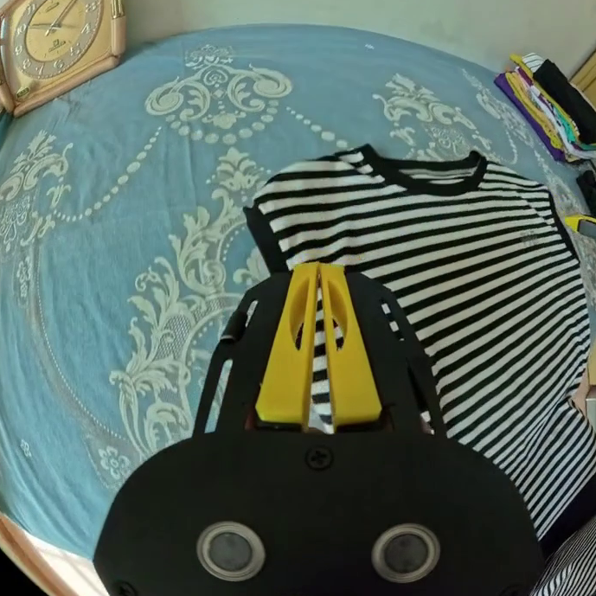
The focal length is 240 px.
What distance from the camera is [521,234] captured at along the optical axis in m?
0.24

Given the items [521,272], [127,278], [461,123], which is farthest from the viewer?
[461,123]

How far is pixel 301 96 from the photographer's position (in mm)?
256

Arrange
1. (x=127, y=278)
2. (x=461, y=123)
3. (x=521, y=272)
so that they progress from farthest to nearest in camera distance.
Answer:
(x=461, y=123), (x=521, y=272), (x=127, y=278)

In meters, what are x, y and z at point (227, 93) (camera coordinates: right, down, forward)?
(-0.103, -0.268, 0.246)

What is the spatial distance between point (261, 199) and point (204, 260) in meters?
0.07

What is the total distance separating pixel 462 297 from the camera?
213 millimetres

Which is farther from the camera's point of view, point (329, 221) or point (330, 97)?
point (330, 97)

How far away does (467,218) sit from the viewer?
0.24m

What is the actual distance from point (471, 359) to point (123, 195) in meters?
0.39

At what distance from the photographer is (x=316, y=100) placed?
257 millimetres

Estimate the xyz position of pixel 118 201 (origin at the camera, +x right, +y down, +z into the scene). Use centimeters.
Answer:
(-19.1, -9.4, 20.1)

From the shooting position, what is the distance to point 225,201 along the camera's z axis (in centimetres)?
21.4

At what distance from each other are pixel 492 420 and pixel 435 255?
0.609 ft

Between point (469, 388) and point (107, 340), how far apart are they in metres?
0.33

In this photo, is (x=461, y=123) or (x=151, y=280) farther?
(x=461, y=123)

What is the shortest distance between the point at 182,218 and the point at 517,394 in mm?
393

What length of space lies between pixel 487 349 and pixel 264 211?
25.8cm

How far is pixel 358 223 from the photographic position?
0.714 ft

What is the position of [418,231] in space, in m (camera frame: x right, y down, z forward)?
(0.125, -0.068, 0.225)

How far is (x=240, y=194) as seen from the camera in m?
0.22

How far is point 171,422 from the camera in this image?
0.552ft
